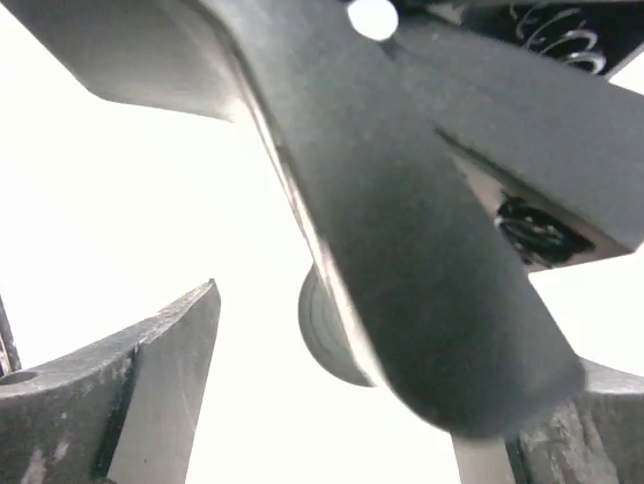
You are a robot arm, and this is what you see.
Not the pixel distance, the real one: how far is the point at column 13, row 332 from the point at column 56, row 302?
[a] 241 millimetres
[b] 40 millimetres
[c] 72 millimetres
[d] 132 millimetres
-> b
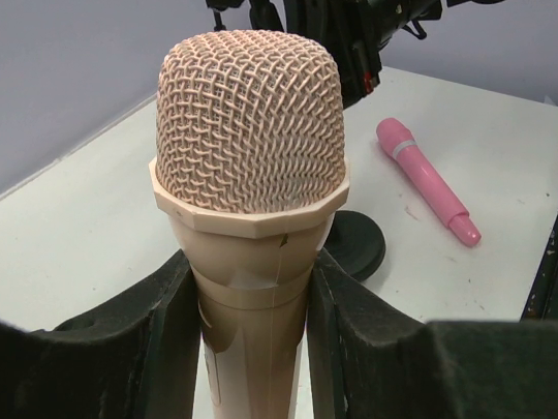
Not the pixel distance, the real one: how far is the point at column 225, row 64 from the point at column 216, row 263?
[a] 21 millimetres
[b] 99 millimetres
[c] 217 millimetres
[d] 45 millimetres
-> d
